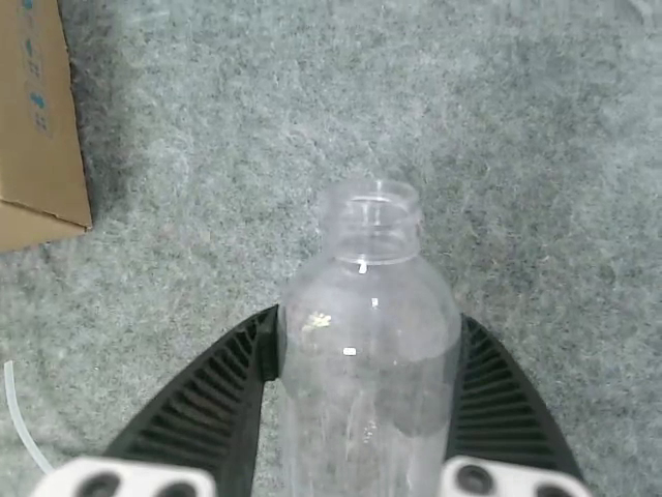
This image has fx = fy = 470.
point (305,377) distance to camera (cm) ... 13
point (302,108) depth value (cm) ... 22
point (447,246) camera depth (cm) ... 20
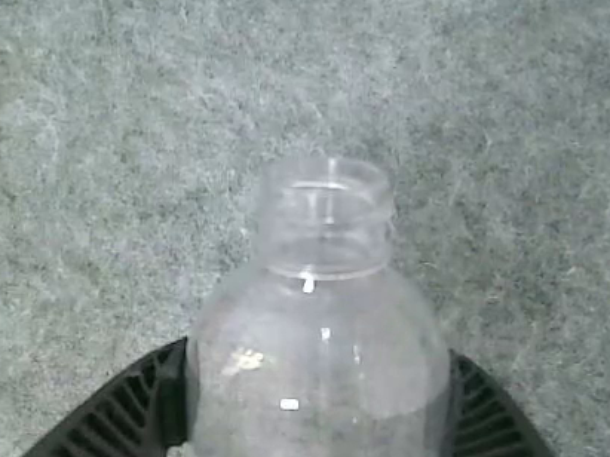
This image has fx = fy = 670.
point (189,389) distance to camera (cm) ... 12
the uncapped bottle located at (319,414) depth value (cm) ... 11
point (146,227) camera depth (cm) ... 21
